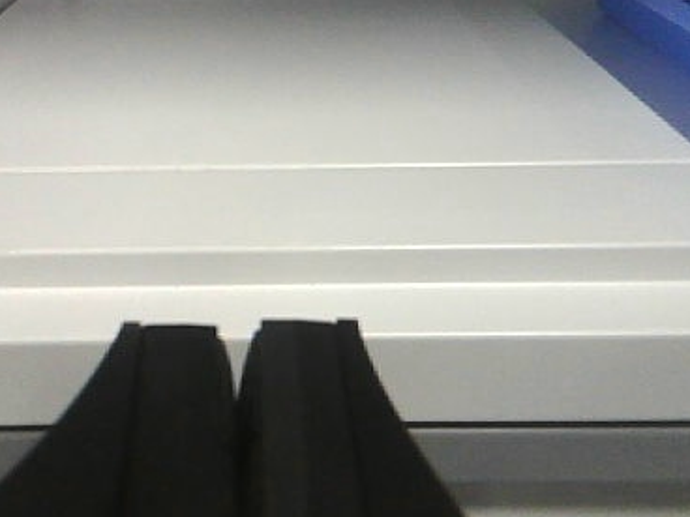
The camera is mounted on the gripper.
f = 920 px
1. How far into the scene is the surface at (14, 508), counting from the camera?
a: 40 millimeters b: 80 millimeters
b
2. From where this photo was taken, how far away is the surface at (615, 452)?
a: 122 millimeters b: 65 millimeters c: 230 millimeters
c
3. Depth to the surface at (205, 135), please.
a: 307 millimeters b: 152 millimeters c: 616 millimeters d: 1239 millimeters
a
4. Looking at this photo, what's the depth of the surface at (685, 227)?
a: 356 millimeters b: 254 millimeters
b
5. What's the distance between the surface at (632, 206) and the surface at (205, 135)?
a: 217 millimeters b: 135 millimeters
b
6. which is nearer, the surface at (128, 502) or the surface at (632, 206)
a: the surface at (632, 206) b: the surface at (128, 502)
b
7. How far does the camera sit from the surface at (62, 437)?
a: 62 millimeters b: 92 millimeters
b
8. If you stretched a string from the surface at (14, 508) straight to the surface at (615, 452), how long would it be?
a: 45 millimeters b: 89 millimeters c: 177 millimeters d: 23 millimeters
c
